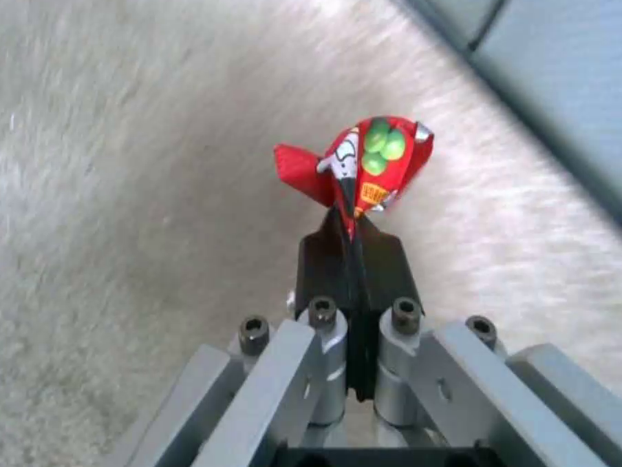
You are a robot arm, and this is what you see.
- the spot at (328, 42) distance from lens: 0.272 m.
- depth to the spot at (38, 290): 0.189 m.
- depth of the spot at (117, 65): 0.233 m.
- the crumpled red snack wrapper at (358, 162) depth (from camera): 0.136 m.
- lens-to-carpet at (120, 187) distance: 0.213 m.
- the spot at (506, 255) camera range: 0.240 m.
